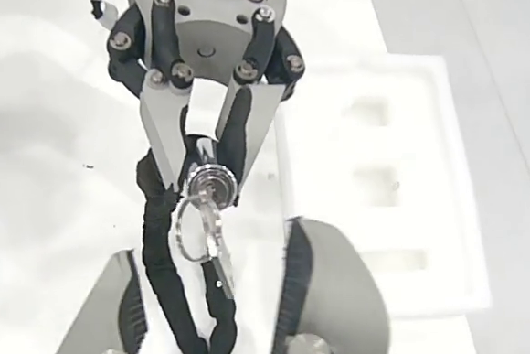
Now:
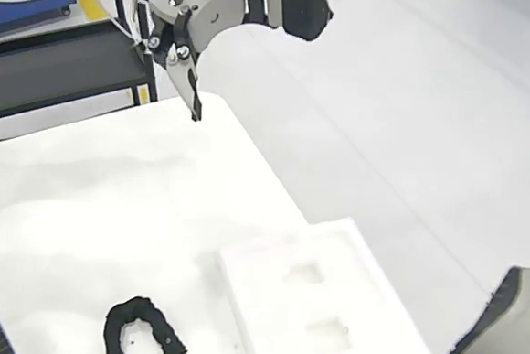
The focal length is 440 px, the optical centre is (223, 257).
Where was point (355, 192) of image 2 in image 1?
[432, 42]
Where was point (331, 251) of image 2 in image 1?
[403, 93]
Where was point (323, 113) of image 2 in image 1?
out of view
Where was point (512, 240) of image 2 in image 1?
out of view
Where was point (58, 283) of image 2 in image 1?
[85, 62]
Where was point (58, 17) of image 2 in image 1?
out of view
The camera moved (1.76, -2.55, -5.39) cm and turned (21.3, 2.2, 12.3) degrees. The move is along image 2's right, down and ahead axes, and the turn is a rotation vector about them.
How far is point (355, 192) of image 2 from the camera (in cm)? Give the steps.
Match in image 1: (432, 42)
Lens distortion: too large to triangulate
Depth ≈ 155.9 cm
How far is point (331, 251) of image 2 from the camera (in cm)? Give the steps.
Match in image 1: (403, 93)
Lens distortion: too large to triangulate
Depth ≈ 61.6 cm
